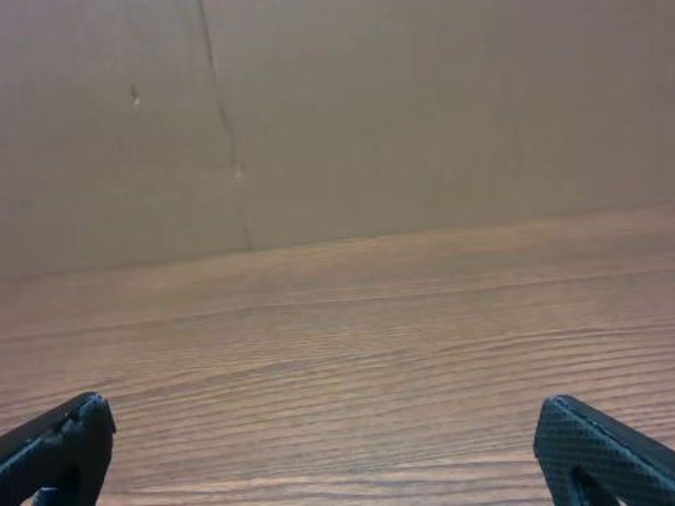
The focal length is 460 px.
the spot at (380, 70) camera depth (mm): 542
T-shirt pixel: not in frame
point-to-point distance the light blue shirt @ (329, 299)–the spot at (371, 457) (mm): not in the image
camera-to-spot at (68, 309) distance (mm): 545
